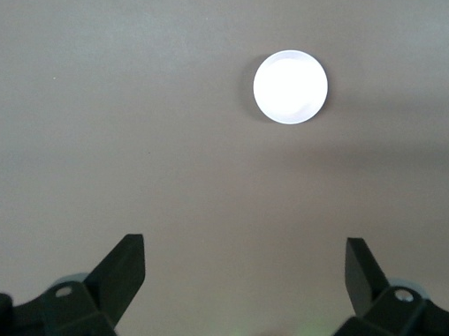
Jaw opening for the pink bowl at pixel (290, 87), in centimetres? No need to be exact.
12

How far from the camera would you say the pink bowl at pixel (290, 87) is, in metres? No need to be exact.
0.59

